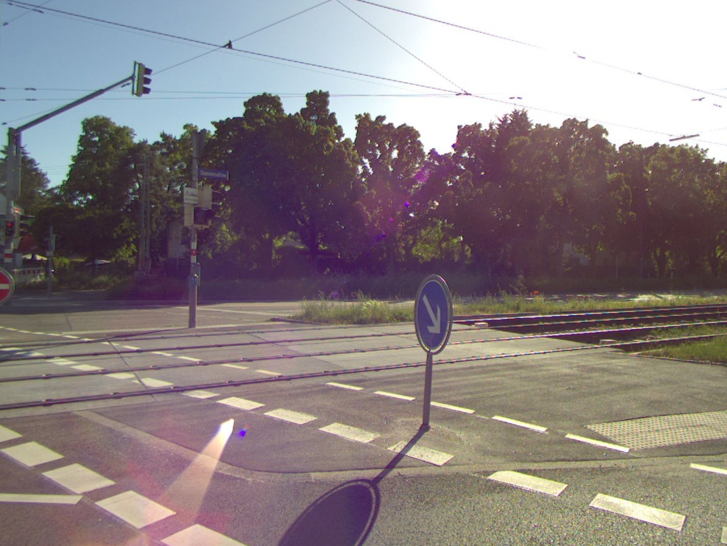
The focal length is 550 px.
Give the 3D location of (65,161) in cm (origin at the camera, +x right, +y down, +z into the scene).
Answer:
(-3700, -1331, 6747)

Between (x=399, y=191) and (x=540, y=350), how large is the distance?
34434 millimetres

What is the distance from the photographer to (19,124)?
1848 centimetres

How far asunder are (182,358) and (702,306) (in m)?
19.0

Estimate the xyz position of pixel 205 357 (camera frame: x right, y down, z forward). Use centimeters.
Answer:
(-234, 120, 812)

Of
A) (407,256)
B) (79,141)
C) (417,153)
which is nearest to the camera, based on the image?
(417,153)

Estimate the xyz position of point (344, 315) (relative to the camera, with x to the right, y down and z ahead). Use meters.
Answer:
(-0.47, 1.00, 13.52)

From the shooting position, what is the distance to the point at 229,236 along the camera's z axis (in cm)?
4848

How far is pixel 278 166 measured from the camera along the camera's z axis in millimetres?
29625

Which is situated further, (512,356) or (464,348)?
(464,348)

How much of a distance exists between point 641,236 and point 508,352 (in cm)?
4623

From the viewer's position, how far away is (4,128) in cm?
1894

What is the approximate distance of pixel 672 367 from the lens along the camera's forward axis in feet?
25.5

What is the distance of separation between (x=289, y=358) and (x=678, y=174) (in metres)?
51.4

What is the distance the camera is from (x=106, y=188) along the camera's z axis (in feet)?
218

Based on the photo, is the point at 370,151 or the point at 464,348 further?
the point at 370,151

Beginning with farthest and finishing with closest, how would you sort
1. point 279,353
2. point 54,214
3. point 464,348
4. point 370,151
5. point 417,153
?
point 370,151 > point 417,153 > point 54,214 > point 464,348 > point 279,353

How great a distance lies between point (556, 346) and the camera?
9411mm

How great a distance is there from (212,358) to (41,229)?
98.8ft

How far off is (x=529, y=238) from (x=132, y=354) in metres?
52.6

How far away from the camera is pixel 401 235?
5509cm

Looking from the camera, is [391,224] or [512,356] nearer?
[512,356]

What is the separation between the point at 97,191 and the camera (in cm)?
6663
